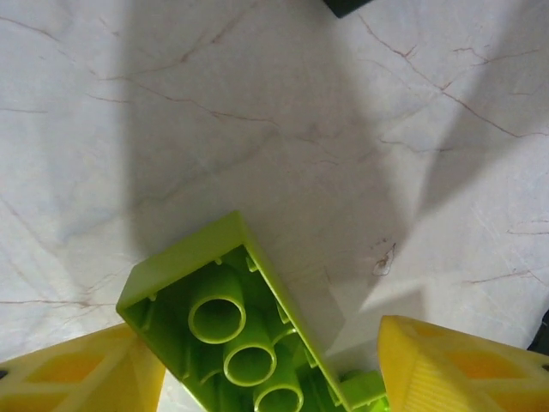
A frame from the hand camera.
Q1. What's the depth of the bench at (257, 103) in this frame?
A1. 8.4 centimetres.

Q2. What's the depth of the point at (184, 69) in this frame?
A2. 7.9 centimetres.

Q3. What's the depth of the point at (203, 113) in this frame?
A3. 8.3 centimetres.

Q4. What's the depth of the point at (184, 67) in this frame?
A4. 7.9 centimetres.

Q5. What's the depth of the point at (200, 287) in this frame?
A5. 8.3 centimetres.

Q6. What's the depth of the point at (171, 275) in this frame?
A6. 7.5 centimetres.

